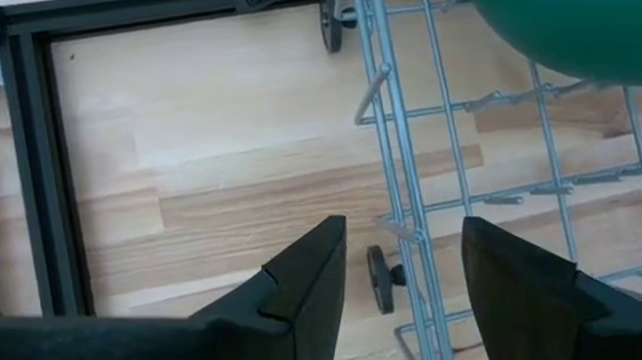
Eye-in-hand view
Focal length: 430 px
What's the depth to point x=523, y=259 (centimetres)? 7.6 centimetres
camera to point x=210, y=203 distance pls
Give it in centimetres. 29.7 centimetres
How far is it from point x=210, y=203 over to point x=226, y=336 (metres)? 0.267 metres
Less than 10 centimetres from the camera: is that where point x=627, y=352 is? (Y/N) Y
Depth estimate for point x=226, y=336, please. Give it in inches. 1.5 inches
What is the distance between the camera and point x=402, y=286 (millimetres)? 293 millimetres
